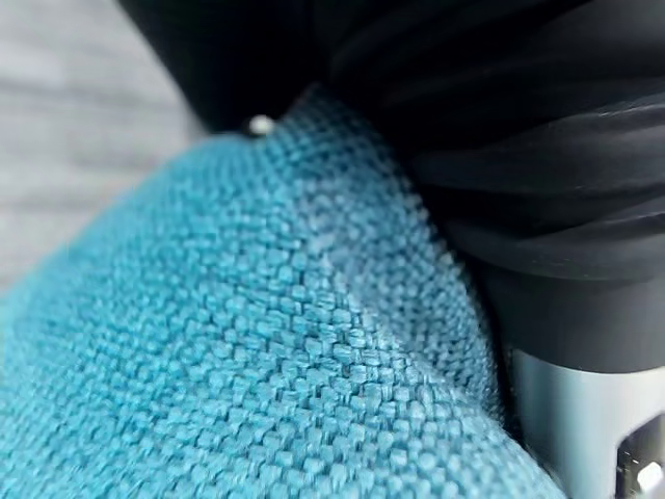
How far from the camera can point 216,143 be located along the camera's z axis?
78 mm

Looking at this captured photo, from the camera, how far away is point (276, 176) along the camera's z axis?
67 millimetres

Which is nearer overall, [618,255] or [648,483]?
[618,255]

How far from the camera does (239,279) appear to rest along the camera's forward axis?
0.067 m

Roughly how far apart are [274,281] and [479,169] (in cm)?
4.6

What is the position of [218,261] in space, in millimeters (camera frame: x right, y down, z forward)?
(-26, -1, 69)

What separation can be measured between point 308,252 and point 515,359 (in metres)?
0.059

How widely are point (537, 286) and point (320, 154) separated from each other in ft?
0.177

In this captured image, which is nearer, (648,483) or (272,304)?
(272,304)

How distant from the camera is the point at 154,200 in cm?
8.0

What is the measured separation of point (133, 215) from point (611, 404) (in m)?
0.123

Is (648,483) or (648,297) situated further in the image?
(648,483)

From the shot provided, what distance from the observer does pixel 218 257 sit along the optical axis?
69 millimetres

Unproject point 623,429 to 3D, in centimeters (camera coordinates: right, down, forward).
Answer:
(6.8, 3.9, 7.7)

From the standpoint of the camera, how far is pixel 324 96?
2.95 inches

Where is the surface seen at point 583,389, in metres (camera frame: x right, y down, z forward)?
(0.055, 0.028, 0.074)

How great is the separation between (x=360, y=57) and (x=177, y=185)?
0.165ft

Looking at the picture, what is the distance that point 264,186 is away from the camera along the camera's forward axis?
0.067 metres

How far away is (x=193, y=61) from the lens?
0.105 metres

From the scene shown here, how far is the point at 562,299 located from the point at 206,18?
118mm

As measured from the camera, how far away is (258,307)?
6.6 centimetres
